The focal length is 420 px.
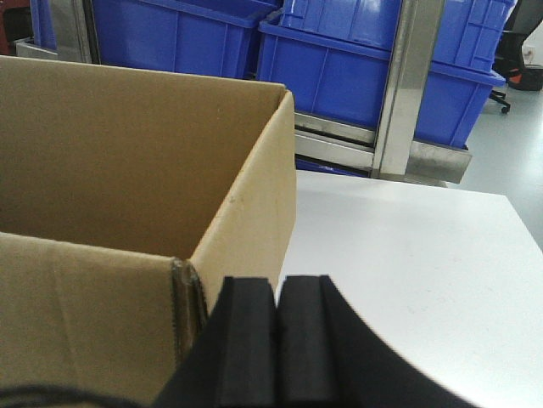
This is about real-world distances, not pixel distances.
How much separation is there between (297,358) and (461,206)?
745mm

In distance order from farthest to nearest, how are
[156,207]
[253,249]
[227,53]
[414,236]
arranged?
[227,53]
[414,236]
[156,207]
[253,249]

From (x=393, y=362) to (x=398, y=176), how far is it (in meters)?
0.809

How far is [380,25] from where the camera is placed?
769 millimetres

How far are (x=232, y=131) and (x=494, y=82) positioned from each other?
623 mm

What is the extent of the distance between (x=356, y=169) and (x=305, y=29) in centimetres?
29.0

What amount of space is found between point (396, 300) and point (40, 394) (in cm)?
43.4

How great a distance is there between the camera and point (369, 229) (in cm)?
67.0

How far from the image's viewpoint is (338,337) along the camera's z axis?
80 millimetres

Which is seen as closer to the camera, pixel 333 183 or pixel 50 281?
pixel 50 281

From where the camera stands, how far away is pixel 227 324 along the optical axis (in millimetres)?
88

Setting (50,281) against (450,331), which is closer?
(50,281)

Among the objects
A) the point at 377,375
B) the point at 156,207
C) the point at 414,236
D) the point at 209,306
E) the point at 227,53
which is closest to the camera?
the point at 377,375

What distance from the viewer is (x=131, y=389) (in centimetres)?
17.2

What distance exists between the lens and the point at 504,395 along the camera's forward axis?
421mm

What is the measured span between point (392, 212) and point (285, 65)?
1.180 ft

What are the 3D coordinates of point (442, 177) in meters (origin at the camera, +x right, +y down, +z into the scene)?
(0.357, -0.027, 0.886)

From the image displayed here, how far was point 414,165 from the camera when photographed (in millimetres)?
875

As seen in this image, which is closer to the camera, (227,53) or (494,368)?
(494,368)

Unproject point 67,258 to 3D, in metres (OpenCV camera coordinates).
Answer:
(-0.073, 0.024, 0.152)

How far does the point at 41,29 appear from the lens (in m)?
0.951

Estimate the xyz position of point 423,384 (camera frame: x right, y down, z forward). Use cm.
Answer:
(2.4, 3.0, 6.6)

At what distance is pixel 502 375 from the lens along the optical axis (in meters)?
0.443
